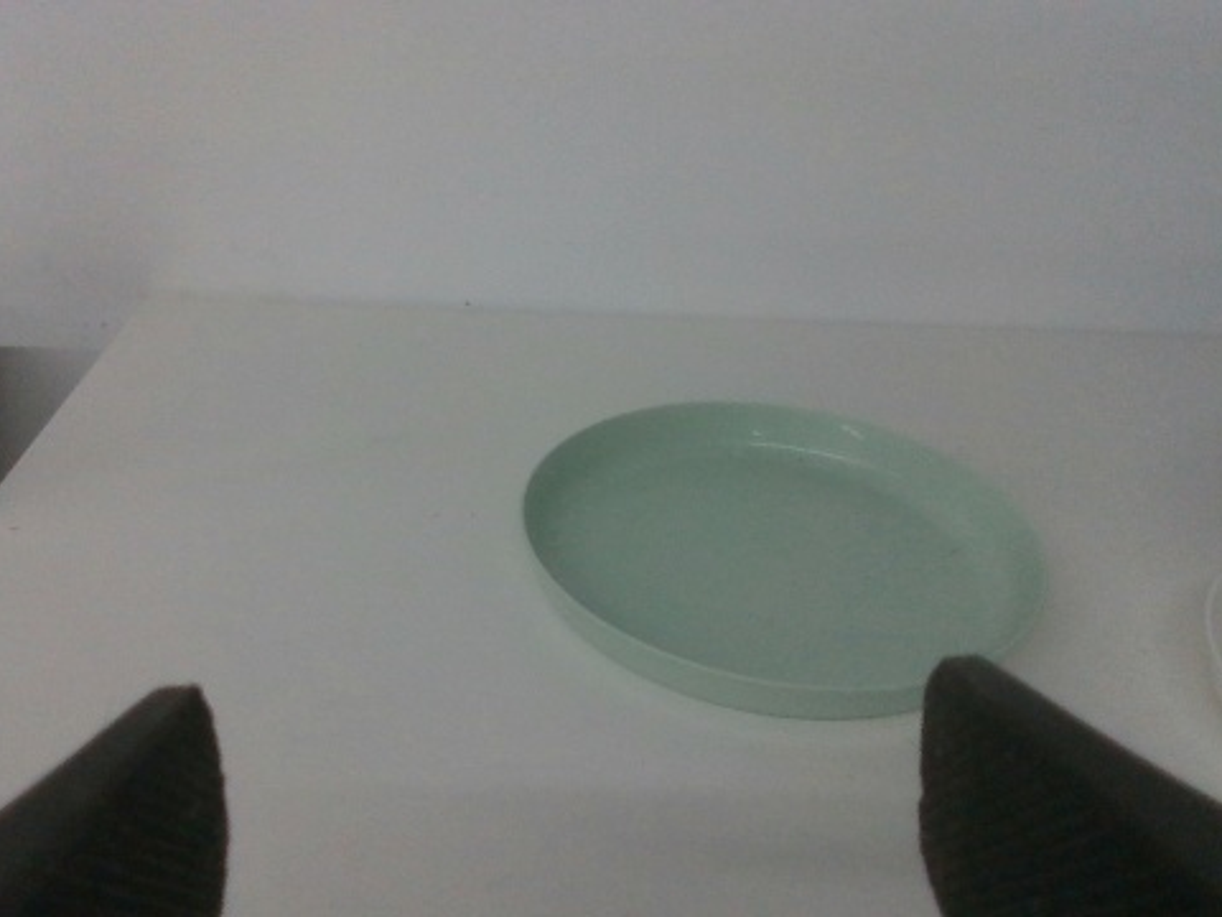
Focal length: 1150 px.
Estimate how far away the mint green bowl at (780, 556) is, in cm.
39.7
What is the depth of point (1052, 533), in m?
0.450
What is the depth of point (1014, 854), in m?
0.099
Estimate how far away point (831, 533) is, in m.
0.441
